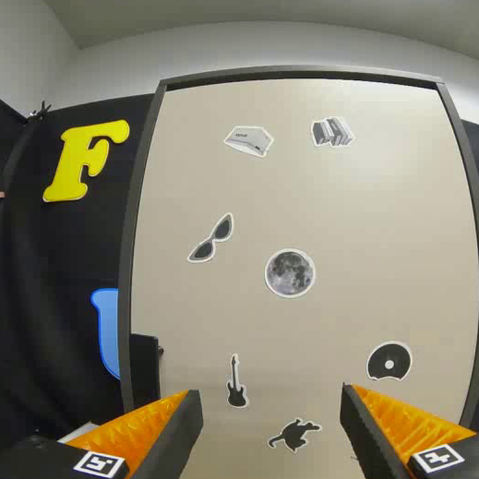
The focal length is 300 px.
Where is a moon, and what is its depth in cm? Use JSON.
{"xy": [290, 273], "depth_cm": 26.3}
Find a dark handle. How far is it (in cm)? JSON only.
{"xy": [145, 369], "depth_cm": 26.1}
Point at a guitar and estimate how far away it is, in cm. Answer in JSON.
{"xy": [233, 387], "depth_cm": 25.3}
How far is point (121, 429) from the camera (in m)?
0.093
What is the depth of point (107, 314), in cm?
65.1
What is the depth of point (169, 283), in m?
0.274
